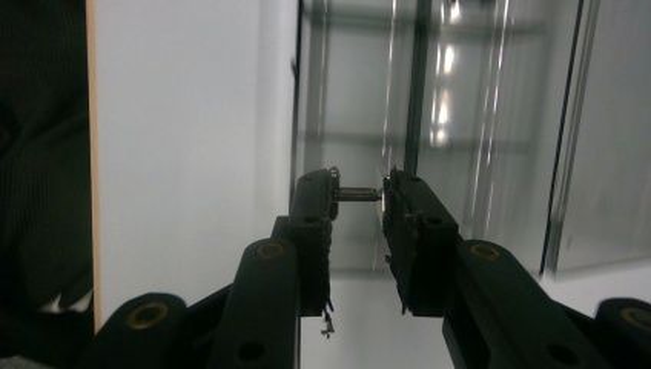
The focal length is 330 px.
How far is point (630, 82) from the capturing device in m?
0.196

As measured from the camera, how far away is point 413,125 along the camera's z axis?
0.191 metres

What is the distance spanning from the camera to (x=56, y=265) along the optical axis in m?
0.237

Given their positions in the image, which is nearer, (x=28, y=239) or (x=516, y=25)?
(x=516, y=25)

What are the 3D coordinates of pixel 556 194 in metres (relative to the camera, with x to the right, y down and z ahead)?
(0.142, 0.006, 0.203)

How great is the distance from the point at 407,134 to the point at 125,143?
0.157 m

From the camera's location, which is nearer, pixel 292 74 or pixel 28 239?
pixel 292 74

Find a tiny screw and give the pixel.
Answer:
(356, 194)

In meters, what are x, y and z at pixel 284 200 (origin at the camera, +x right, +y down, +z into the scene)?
(-0.023, 0.009, 0.192)

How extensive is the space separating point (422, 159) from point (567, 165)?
0.296ft

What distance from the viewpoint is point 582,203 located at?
205mm

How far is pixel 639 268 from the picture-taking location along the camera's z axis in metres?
0.214

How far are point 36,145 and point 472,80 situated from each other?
0.287 m

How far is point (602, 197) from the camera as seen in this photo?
8.08 inches

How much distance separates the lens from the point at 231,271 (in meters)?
0.196

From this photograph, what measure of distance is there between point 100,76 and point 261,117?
0.287ft

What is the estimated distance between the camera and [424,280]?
0.079m

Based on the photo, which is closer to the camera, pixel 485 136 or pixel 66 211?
pixel 485 136
